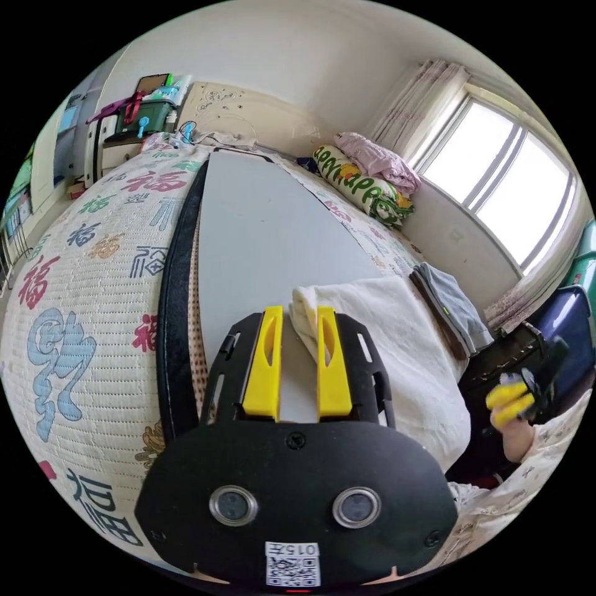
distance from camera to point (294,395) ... 20.3 cm
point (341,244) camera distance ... 57.5 cm
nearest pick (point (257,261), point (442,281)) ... point (257,261)
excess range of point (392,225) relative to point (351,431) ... 157.5 cm
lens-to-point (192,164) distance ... 62.2 cm
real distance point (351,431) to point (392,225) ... 206.6 cm
